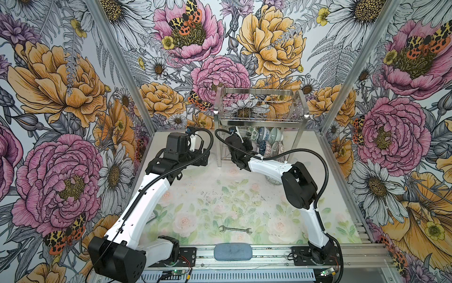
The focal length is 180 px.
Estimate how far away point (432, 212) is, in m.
0.609
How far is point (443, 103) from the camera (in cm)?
57.5
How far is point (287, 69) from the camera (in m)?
0.954
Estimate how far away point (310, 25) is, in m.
0.804
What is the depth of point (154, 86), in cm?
100.5
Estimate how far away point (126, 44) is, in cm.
83.8
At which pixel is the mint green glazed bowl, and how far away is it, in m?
(276, 135), 1.052 m
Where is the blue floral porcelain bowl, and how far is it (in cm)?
(267, 132), 105.3 cm
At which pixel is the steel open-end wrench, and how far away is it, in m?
(224, 228), 0.822 m
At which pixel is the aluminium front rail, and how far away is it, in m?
(354, 256), 0.783 m
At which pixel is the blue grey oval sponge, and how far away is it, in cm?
(222, 252), 74.5 cm
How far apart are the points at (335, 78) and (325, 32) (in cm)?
27.1
